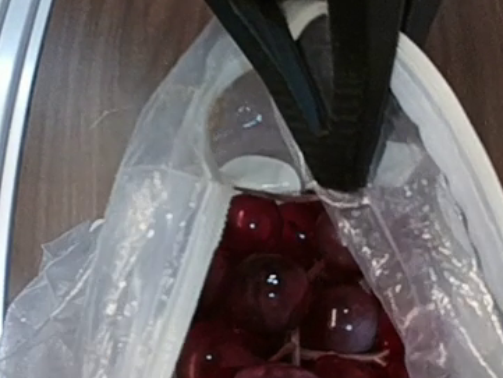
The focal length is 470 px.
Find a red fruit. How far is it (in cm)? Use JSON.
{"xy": [254, 223], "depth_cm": 13.4}
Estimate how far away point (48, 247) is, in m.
0.28
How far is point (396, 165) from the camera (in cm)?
11.8
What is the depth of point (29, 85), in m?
0.32
